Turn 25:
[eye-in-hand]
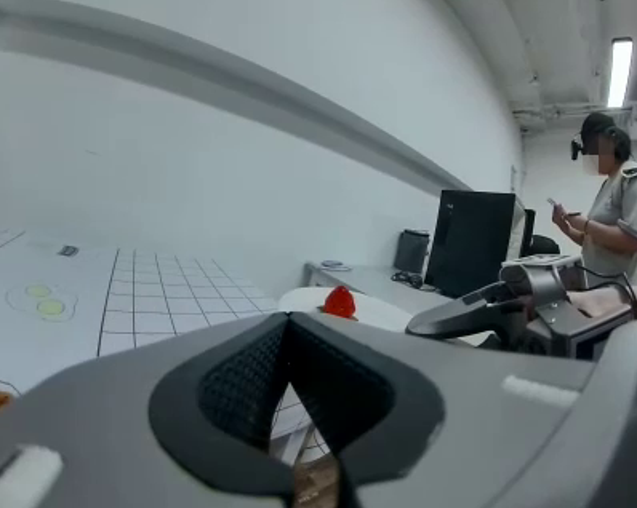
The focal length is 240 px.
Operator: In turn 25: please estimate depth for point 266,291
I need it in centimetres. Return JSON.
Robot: {"answer_cm": 105}
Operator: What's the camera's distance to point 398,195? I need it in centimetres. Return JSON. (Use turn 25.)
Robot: {"answer_cm": 146}
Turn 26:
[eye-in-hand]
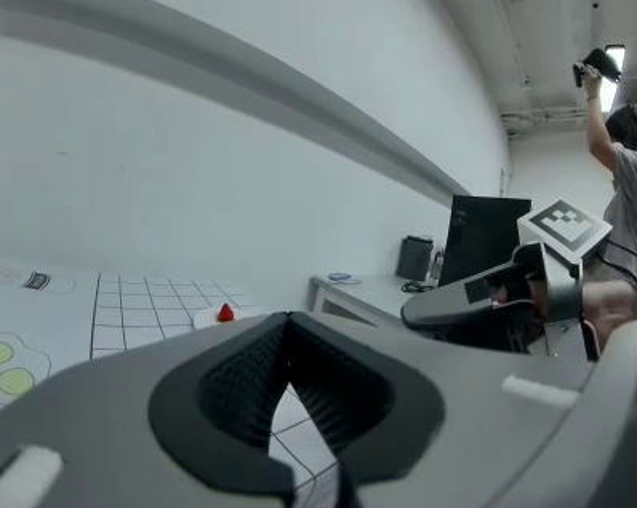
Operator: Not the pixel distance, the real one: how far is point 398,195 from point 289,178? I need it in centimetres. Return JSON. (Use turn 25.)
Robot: {"answer_cm": 80}
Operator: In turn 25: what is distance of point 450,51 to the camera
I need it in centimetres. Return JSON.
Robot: {"answer_cm": 141}
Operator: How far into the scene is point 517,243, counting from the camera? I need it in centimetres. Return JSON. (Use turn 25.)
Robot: {"answer_cm": 103}
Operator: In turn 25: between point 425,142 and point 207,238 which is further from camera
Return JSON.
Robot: {"answer": "point 425,142"}
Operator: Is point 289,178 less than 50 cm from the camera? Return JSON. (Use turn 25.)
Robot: {"answer": false}
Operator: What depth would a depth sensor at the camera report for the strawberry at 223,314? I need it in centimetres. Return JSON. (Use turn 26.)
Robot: {"answer_cm": 49}
